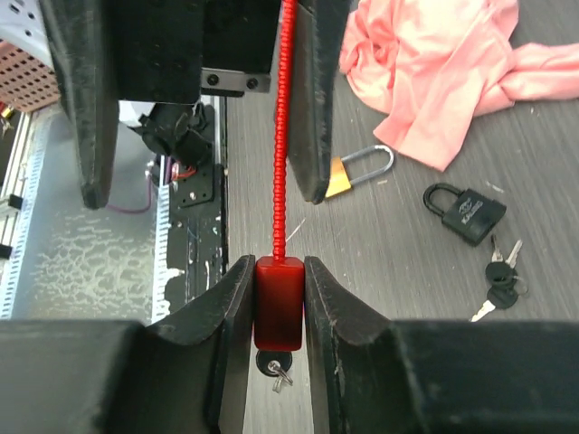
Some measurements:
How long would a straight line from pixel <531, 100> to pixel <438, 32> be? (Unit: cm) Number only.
15.0
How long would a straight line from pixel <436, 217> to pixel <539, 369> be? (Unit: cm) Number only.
45.0
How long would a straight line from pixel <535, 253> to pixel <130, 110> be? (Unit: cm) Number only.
52.6
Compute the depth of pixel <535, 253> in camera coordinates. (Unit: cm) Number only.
39.6
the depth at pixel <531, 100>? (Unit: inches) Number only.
17.9
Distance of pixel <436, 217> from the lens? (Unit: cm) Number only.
44.9
